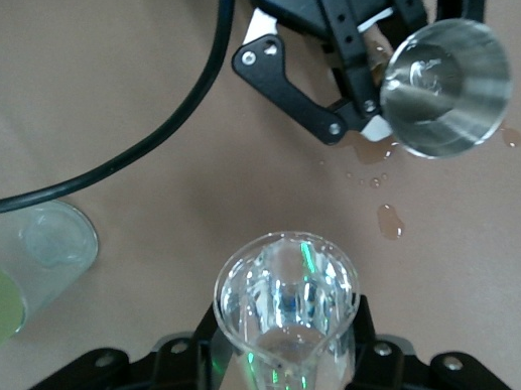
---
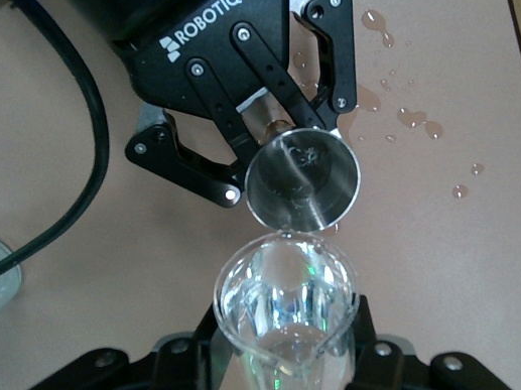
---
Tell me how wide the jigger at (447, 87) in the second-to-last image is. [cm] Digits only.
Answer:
5
